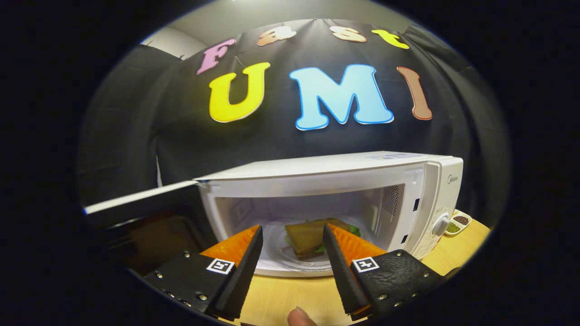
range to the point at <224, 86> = 20.1 in
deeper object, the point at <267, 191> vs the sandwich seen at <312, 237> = The sandwich seen at <312, 237>
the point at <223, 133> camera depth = 21.2 in
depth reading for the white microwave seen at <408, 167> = 5.7 in
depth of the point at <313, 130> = 18.9 in
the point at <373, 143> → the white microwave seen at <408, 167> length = 13.5 in
